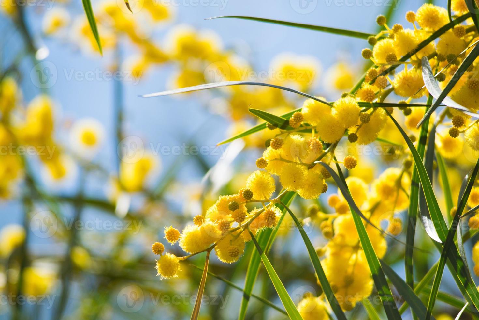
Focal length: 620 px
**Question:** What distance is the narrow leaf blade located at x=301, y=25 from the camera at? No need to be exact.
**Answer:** 24 cm

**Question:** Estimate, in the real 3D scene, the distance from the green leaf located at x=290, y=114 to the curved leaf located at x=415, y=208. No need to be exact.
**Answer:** 6 cm

